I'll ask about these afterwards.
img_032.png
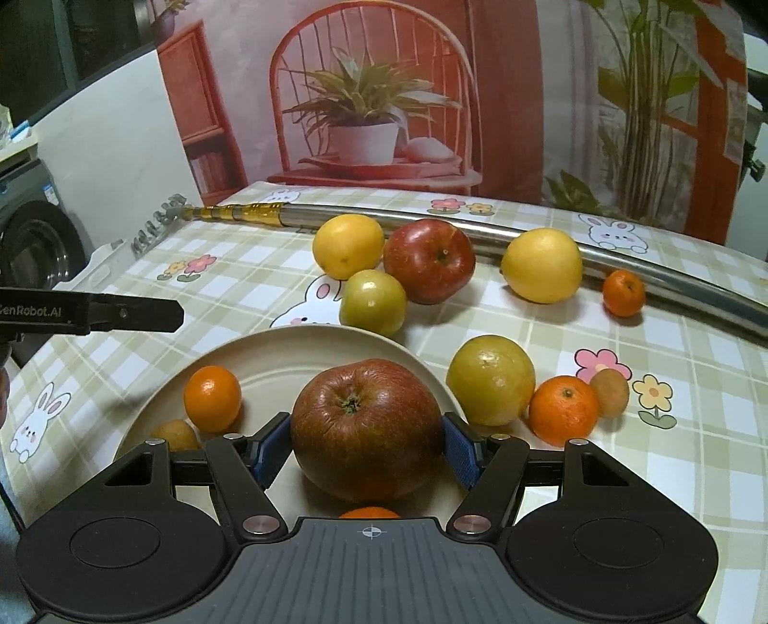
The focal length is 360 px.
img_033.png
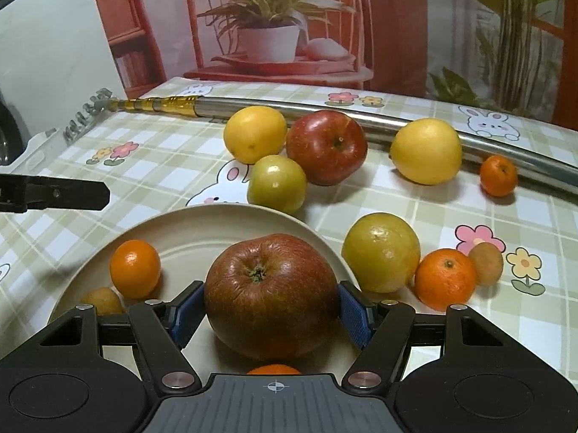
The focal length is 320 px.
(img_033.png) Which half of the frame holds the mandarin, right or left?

left

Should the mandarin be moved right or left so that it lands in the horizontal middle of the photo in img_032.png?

right

